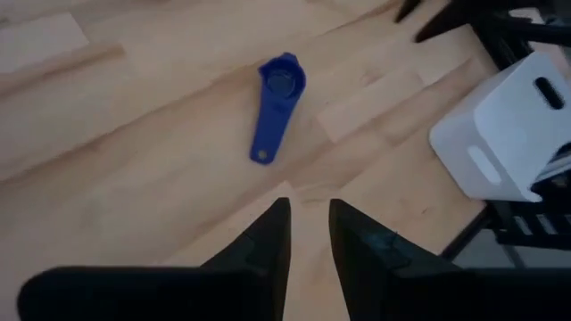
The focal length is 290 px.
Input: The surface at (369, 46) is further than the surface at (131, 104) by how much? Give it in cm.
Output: 11 cm
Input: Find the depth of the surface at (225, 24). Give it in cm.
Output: 35 cm
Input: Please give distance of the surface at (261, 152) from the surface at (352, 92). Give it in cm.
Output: 16 cm
